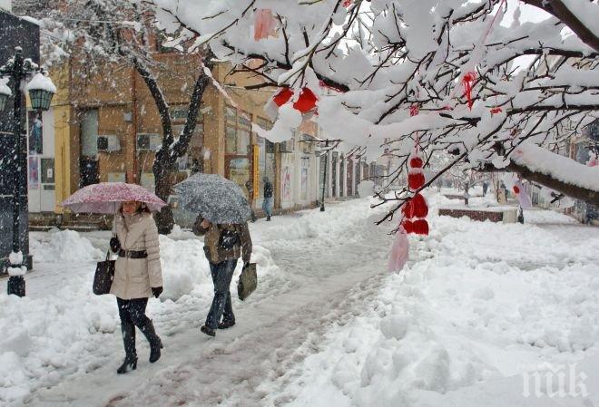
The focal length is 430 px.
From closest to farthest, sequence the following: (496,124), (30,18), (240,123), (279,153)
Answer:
(496,124) → (30,18) → (240,123) → (279,153)

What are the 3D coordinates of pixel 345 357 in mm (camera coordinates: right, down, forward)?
(513, 1728, 4793)

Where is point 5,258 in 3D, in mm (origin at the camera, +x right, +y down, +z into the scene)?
(-6251, 1179, 9109)

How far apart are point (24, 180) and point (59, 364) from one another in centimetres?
576

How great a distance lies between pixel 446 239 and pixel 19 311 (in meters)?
11.6

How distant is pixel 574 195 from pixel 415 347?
2528 mm

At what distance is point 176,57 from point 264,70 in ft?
51.4

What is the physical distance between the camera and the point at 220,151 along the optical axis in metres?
17.7

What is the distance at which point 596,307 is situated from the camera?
6.18m

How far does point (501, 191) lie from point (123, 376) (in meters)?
30.0

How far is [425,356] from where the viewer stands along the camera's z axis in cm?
402

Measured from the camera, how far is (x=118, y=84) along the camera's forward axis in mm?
17719

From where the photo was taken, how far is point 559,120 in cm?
276

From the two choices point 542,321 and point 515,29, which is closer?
point 515,29

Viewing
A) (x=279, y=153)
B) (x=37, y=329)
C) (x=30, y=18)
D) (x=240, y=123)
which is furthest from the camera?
(x=279, y=153)

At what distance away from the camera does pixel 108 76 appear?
15305 mm

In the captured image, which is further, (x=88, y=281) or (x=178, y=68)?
(x=178, y=68)

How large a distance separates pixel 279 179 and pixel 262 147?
2738 mm

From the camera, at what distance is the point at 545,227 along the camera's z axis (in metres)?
17.2

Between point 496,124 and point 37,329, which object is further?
point 37,329

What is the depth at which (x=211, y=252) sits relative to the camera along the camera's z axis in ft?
19.2

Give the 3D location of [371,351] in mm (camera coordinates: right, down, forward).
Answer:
(796, 1633, 4723)

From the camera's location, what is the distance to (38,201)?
1900 centimetres
